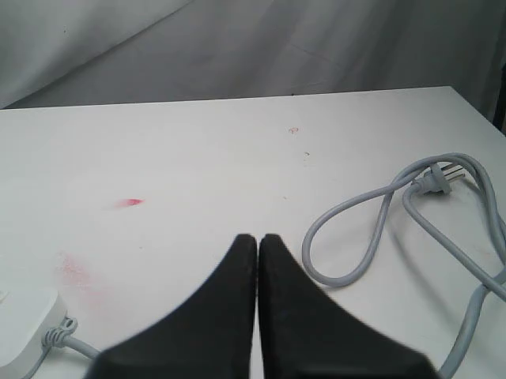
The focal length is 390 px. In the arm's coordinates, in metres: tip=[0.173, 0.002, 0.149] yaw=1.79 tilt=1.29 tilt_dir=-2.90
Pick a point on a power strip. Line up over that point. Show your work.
Power strip: pixel (24, 327)
Spot straight below the gripper: below the image
Error right in the image ~ -0.175 m
Error up in the image ~ 0.085 m
Image right, in the arm's axes = (cos(yaw), sin(yaw)) = (cos(1.79), sin(1.79)) = (-0.217, 0.976)
Image up, in the arm's axes = (-sin(yaw), cos(yaw)) = (-0.976, -0.217)
Move = error right * image right + error up * image up = -0.175 * (-0.217, 0.976) + 0.085 * (-0.976, -0.217) = (-0.045, -0.189) m
New position = tip + move = (0.173, 0.002) + (-0.045, -0.189) = (0.128, -0.187) m
Length of the move = sqrt((-0.045)**2 + (-0.189)**2) = 0.194 m
Already lined up (within 0.02 m)? 0.194 >= 0.02, so no
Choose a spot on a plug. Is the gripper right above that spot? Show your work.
Plug: pixel (439, 178)
Spot straight below the gripper: below the image
Error right in the image ~ 0.181 m
Error up in the image ~ 0.238 m
Image right, in the arm's axes = (cos(yaw), sin(yaw)) = (cos(1.79), sin(1.79)) = (-0.217, 0.976)
Image up, in the arm's axes = (-sin(yaw), cos(yaw)) = (-0.976, -0.217)
Move = error right * image right + error up * image up = 0.181 * (-0.217, 0.976) + 0.238 * (-0.976, -0.217) = (-0.272, 0.125) m
New position = tip + move = (0.173, 0.002) + (-0.272, 0.125) = (-0.099, 0.127) m
Length of the move = sqrt((-0.272)**2 + 0.125**2) = 0.299 m
Lined up (within 0.02 m)? 0.299 >= 0.02, so no
